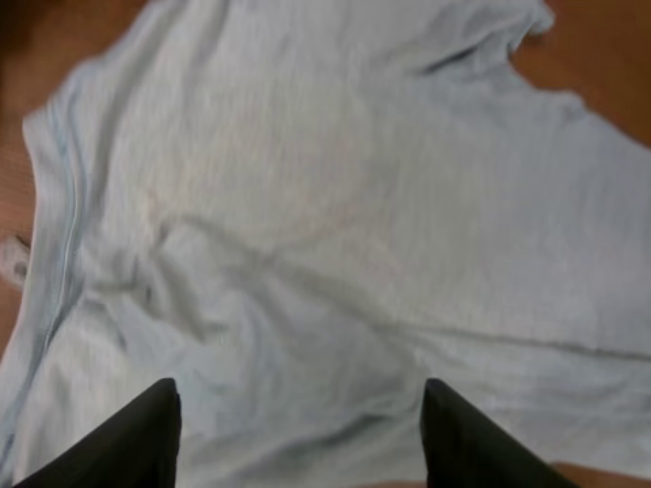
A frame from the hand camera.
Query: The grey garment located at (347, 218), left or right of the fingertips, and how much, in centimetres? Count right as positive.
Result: +2.7
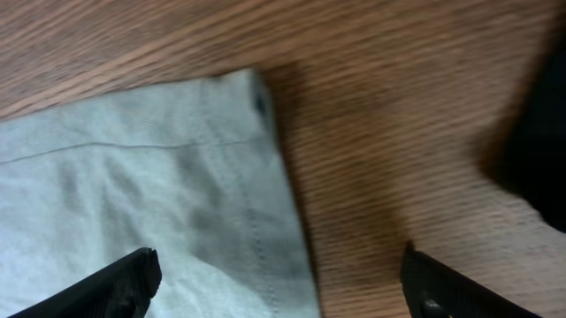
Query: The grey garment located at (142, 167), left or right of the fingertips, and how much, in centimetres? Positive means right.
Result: -5.0
